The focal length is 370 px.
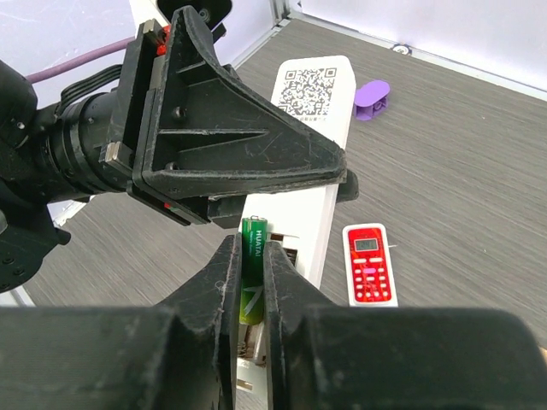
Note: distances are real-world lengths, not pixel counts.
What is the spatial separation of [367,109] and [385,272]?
26.4cm

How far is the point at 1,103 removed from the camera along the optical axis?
0.581ft

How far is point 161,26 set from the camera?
0.634 feet

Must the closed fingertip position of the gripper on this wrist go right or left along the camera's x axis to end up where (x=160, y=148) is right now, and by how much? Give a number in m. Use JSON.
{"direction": "left", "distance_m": 0.041}

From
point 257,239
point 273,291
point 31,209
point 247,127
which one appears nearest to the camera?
point 273,291

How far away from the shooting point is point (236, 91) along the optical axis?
0.17 meters

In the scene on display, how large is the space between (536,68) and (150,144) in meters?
0.62

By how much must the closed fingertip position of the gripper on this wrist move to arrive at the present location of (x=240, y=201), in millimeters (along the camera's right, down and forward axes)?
(-8, -19, 37)

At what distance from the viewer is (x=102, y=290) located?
516 mm

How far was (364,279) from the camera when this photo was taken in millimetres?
442

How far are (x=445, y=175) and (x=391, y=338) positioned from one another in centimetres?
53.4

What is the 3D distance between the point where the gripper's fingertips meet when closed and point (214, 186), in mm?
32

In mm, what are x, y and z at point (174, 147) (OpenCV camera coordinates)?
(-46, -27, 169)

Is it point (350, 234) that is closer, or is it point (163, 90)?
point (163, 90)

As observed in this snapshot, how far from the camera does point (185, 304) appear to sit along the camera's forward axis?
0.08 metres

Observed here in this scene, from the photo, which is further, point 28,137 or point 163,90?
point 28,137

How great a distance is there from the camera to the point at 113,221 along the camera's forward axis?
0.58 m

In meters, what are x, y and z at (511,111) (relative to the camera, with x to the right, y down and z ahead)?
(0.349, -0.138, 0.551)

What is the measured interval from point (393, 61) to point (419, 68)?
0.05 meters

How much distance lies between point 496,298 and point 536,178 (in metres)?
0.18

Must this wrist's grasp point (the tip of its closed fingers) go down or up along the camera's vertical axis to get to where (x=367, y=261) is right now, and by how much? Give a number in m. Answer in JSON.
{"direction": "down", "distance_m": 0.052}

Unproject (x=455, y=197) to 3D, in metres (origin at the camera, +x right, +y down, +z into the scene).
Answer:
(0.240, -0.010, 0.495)

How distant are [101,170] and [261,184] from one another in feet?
0.33

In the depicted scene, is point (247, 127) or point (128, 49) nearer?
point (247, 127)

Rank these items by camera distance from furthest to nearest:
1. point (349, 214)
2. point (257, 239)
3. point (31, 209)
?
point (349, 214) → point (31, 209) → point (257, 239)

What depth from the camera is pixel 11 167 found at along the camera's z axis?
192 mm

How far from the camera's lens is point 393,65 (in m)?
0.65
